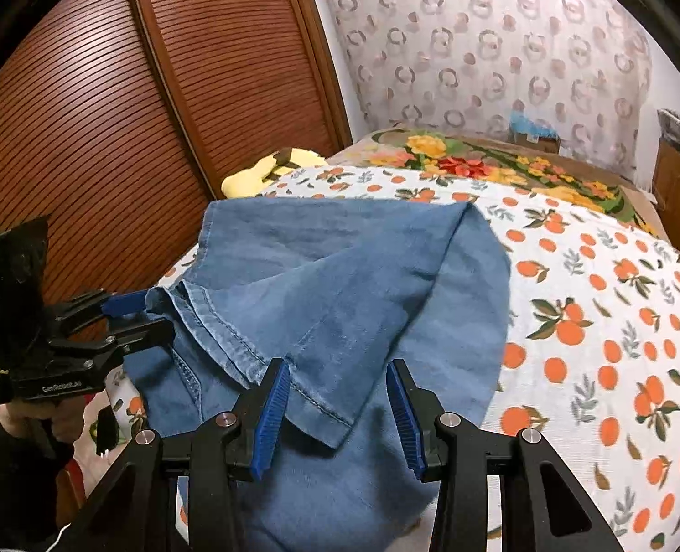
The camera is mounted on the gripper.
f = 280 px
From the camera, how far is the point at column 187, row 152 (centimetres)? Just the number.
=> 79.1
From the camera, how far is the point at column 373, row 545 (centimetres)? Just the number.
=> 9.3
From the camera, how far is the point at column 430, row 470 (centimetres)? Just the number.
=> 6.2
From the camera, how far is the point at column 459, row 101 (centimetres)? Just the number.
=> 151.6
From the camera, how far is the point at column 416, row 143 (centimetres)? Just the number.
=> 105.2
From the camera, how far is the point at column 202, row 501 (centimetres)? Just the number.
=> 4.4
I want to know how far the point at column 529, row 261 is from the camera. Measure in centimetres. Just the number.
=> 20.6
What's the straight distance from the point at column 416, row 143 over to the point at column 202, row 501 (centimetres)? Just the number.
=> 121.4
